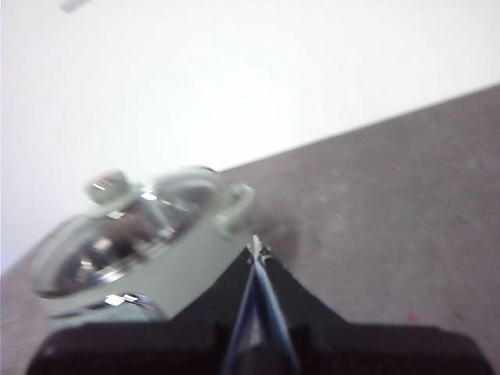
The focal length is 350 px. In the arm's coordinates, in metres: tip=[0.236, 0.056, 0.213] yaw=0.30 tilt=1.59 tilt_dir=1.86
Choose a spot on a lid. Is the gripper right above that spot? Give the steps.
Lid: at (86, 257)
Where the gripper would land: below the picture
Error right in the picture ≈ -0.261 m
Error up in the picture ≈ 0.280 m
Picture right, in the arm's axes = (cos(yaw), sin(yaw)) = (cos(0.30), sin(0.30)) = (0.955, 0.296)
Picture up, in the arm's axes = (-sin(yaw), cos(yaw)) = (-0.296, 0.955)
Move = error right * picture right + error up * picture up = -0.261 * (0.955, 0.296) + 0.280 * (-0.296, 0.955) = (-0.332, 0.190) m
New position = tip + move = (0.236, 0.056) + (-0.332, 0.190) = (-0.096, 0.246) m
Distance to move = sqrt((-0.332)^2 + 0.190^2) = 0.383 m
Lined up (within 0.02 m)? 0.383 >= 0.02, so no
